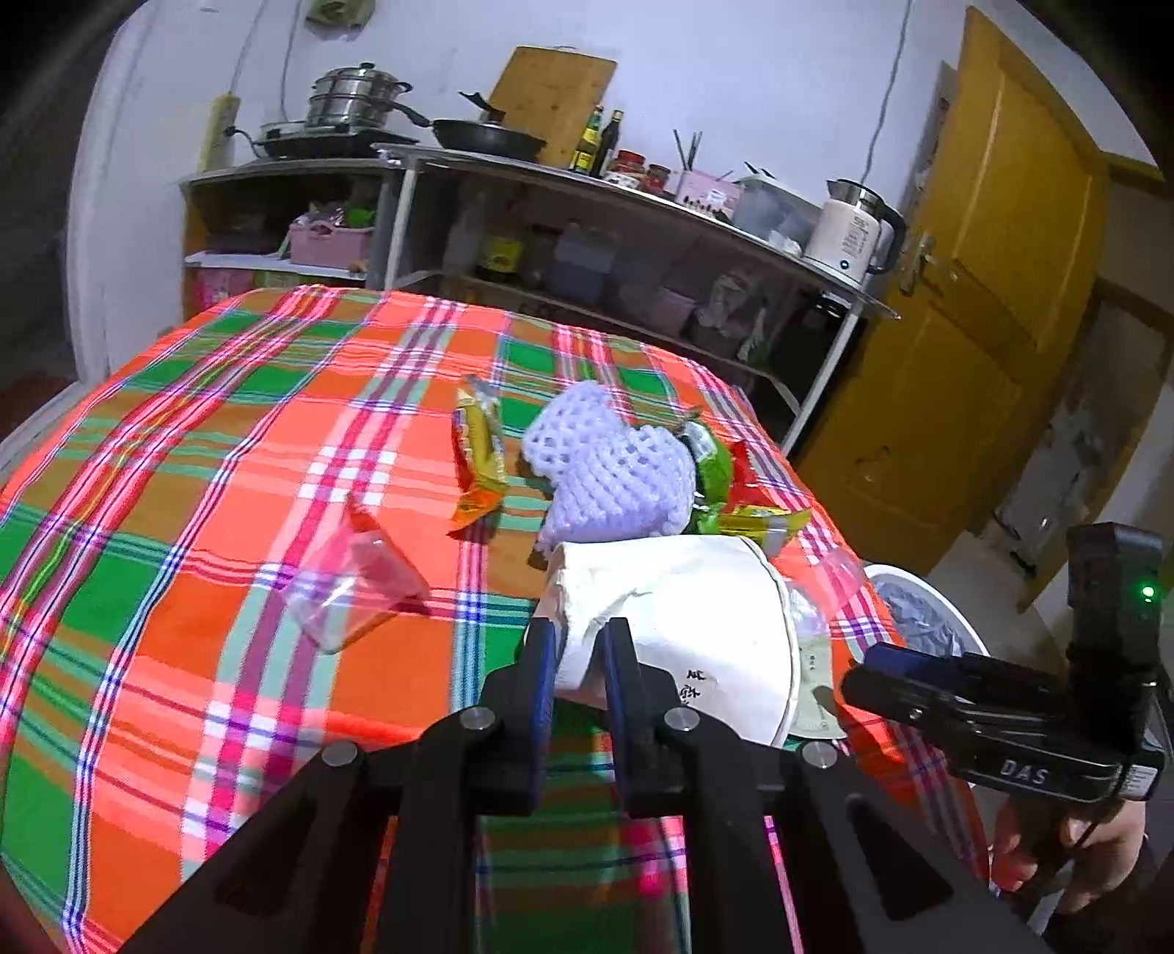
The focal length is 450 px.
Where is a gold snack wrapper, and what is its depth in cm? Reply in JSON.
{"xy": [478, 405], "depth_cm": 23.8}
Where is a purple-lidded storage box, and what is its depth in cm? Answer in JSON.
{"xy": [320, 243], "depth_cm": 75.1}
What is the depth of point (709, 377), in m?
0.485
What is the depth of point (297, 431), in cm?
21.5
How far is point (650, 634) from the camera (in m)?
0.130
